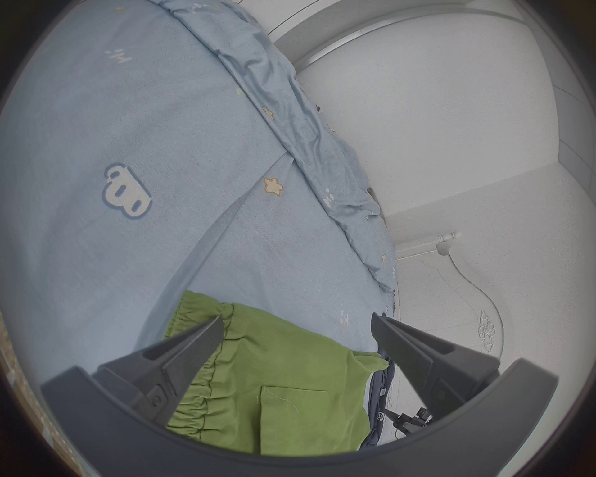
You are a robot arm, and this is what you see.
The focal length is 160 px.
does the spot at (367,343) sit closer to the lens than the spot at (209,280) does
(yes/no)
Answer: No
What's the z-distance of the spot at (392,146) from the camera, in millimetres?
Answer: About 1058 millimetres from the camera.
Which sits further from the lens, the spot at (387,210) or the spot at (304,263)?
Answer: the spot at (387,210)
